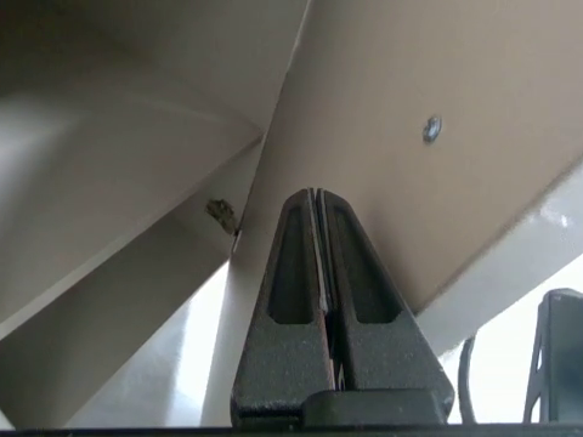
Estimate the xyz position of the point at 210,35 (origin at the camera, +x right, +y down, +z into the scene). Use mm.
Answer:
(-95, -215, 467)

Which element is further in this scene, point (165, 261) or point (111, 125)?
point (165, 261)

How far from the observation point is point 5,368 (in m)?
0.488

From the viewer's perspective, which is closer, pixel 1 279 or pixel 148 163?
pixel 1 279

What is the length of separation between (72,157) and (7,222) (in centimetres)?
9.9

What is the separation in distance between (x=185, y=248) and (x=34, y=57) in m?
0.351

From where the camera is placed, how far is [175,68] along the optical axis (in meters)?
0.521

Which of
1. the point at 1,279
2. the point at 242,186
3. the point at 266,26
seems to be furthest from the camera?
the point at 242,186

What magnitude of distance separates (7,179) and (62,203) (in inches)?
2.18

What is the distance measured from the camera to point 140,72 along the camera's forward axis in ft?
1.741

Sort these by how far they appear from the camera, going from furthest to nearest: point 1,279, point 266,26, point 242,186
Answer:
point 242,186, point 266,26, point 1,279

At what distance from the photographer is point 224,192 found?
0.600 metres

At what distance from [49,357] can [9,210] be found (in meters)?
0.270

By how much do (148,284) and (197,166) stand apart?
0.271 metres

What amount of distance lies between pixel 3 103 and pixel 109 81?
0.403 feet

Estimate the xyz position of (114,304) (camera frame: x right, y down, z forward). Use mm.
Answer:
(-265, 128, 587)

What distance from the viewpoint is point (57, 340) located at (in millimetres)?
530

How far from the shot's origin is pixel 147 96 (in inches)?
19.85

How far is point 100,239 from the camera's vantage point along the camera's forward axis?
34.9 cm

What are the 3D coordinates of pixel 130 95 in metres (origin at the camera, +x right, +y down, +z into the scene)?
(-0.202, -0.155, 0.495)

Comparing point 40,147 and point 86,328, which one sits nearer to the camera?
point 40,147

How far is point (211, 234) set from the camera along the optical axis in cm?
67.5

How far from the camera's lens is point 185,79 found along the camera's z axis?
523 millimetres
